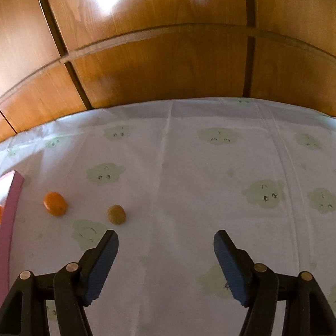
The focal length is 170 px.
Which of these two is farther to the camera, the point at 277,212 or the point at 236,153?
the point at 236,153

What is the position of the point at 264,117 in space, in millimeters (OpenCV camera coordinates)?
(185, -102, 287)

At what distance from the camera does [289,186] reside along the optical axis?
0.198 meters

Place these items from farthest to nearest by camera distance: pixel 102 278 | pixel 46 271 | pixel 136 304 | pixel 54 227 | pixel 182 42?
pixel 182 42 → pixel 54 227 → pixel 46 271 → pixel 136 304 → pixel 102 278

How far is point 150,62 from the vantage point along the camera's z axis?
302 millimetres

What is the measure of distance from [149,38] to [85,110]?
0.819 feet

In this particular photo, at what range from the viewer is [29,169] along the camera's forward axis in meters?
0.294

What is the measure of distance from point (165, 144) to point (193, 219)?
0.128 meters

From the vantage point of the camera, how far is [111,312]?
13.2 centimetres

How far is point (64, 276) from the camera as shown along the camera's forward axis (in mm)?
58

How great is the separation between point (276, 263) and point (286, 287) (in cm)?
12.0

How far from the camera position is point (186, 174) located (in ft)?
0.761

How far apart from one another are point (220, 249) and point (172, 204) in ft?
0.386

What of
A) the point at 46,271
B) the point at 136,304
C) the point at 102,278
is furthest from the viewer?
the point at 46,271

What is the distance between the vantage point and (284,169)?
0.705 ft

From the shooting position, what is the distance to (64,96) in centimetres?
36.7

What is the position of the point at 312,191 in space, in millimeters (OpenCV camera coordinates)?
(212, 27, 186)

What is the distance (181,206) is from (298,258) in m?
0.163

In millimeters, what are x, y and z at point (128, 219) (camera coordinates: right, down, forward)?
(-48, 63, 202)

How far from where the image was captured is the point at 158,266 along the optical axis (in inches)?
6.45

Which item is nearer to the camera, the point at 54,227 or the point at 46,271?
the point at 46,271

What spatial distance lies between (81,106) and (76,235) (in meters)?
0.337
